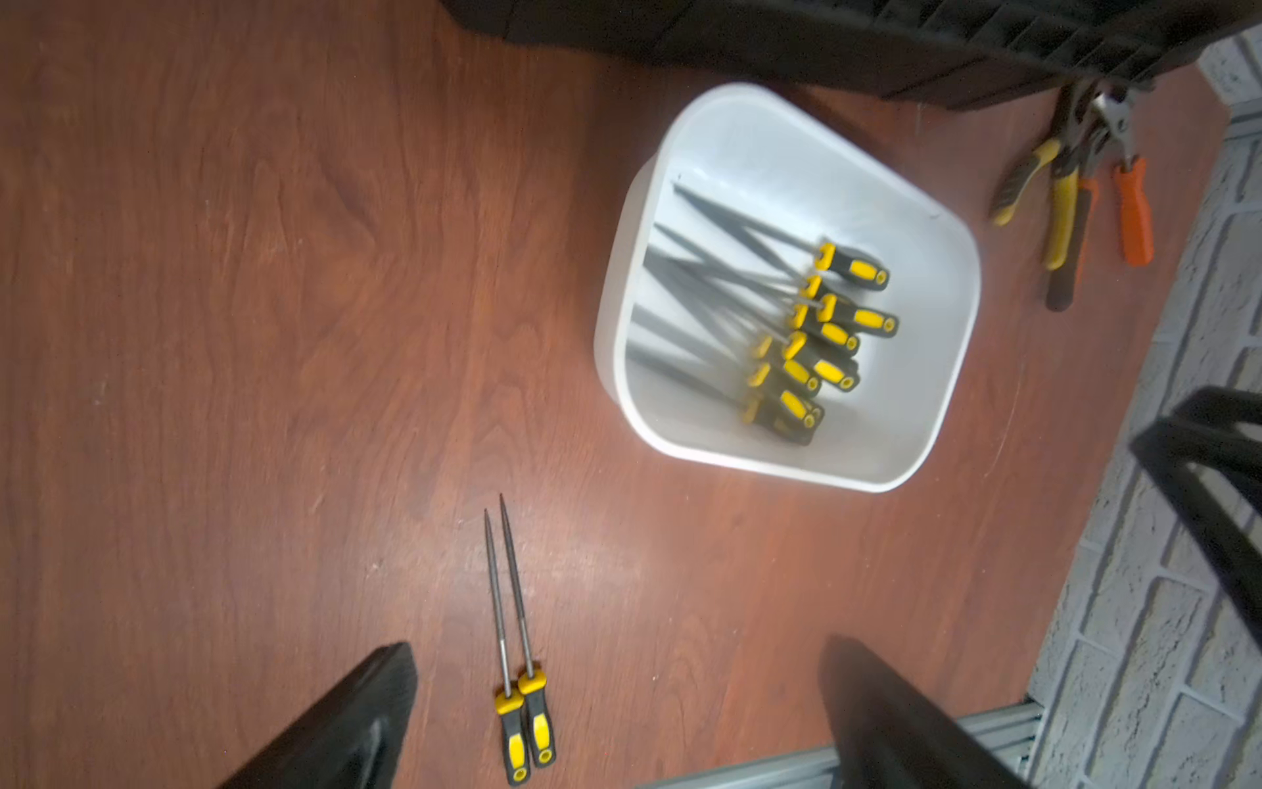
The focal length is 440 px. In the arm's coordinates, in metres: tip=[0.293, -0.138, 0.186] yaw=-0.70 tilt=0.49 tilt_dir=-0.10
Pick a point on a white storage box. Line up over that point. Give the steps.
White storage box: at (747, 149)
Going straight down, the gripper lands at: (497, 440)
Error right in the image ≈ 0.135 m
Error up in the image ≈ 0.148 m
Image right, in the arm's axes = (cos(yaw), sin(yaw)) = (cos(-0.70), sin(-0.70)) = (0.765, -0.644)
Image up, in the arm's axes = (-sin(yaw), cos(yaw)) = (0.644, 0.765)
Move = error right × image right + error up × image up = 0.135 × (0.765, -0.644) + 0.148 × (0.644, 0.765) = (0.199, 0.026) m
Goal = tip + move = (0.293, -0.138) + (0.199, 0.026) = (0.492, -0.112) m
Distance to move = √(0.199² + 0.026²) = 0.201 m
Lined up before moving (within 0.02 m)? 0.201 ≥ 0.02, so no
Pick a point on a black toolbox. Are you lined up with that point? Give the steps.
Black toolbox: at (1049, 37)
Going straight down, the gripper lands at: (497, 440)
Error right in the image ≈ 0.249 m
Error up in the image ≈ 0.186 m
Image right, in the arm's axes = (cos(yaw), sin(yaw)) = (cos(-0.70), sin(-0.70)) = (0.765, -0.644)
Image up, in the arm's axes = (-sin(yaw), cos(yaw)) = (0.644, 0.765)
Move = error right × image right + error up × image up = 0.249 × (0.765, -0.644) + 0.186 × (0.644, 0.765) = (0.310, -0.018) m
Goal = tip + move = (0.293, -0.138) + (0.310, -0.018) = (0.603, -0.156) m
Distance to move = √(0.310² + (-0.018)²) = 0.311 m
Lined up (within 0.02 m)? 0.311 ≥ 0.02, so no
